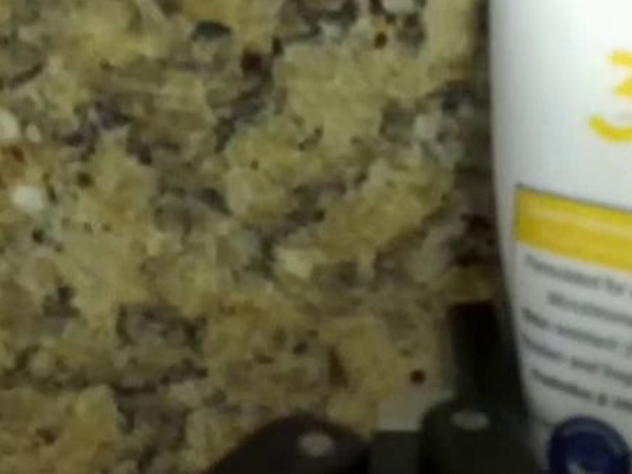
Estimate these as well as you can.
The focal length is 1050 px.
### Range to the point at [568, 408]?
14.5 centimeters

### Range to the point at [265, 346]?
18.2 centimeters

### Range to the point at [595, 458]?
14.4 centimeters

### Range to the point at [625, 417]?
14.3 centimeters

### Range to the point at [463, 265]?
17.4 centimeters

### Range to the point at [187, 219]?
17.5 centimeters

